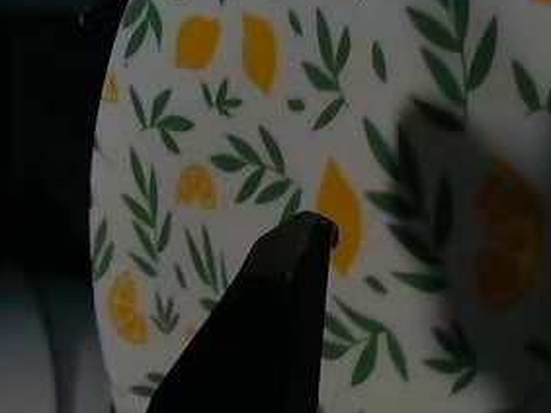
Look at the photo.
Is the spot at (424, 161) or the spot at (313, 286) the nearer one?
The spot at (313, 286) is the nearer one.

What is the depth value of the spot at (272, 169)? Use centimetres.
About 16.7 cm.

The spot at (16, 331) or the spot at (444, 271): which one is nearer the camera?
The spot at (444, 271), it seems.

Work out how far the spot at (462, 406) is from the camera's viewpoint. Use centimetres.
13.1 cm or so.

